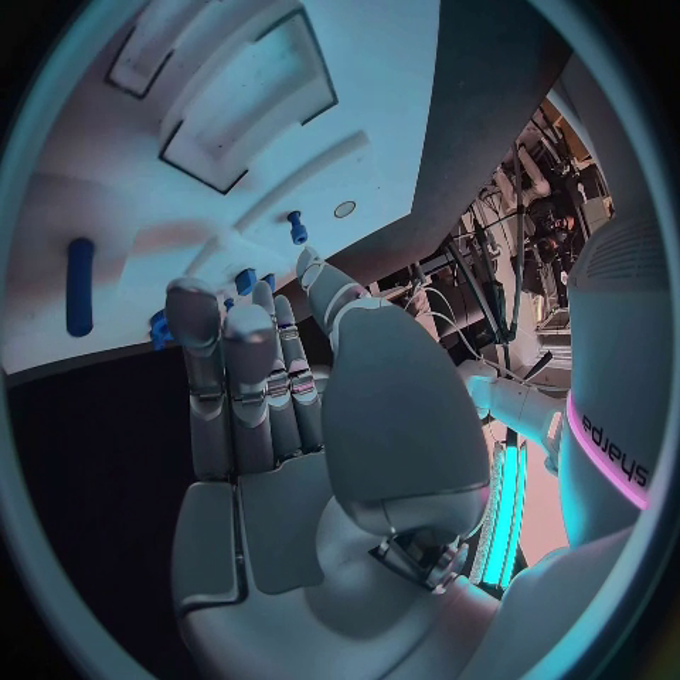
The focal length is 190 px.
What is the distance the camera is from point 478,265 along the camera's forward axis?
0.63 meters

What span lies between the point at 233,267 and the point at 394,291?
5.113 feet

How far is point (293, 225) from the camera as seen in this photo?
0.14m

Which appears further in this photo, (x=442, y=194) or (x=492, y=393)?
(x=492, y=393)

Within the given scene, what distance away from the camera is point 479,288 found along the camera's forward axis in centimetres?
50.6

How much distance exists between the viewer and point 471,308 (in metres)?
1.22

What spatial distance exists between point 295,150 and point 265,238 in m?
0.08

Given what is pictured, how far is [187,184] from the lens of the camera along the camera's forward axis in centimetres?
7.5

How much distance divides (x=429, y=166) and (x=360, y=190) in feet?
0.27

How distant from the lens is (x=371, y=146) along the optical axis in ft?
0.36

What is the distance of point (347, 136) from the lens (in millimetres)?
96

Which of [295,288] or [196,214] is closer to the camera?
[196,214]

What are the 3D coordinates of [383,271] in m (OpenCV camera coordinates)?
(0.142, -0.161, 0.537)

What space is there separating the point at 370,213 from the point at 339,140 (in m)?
0.11

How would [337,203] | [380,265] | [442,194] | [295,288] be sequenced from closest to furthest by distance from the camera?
[337,203] < [442,194] < [295,288] < [380,265]

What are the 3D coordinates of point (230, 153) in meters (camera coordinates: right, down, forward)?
(-0.047, -0.066, 0.062)

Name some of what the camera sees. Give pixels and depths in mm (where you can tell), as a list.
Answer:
- long blue bar (80, 285)
- small blue peg (298, 225): 141 mm

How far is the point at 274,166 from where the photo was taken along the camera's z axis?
9.7cm
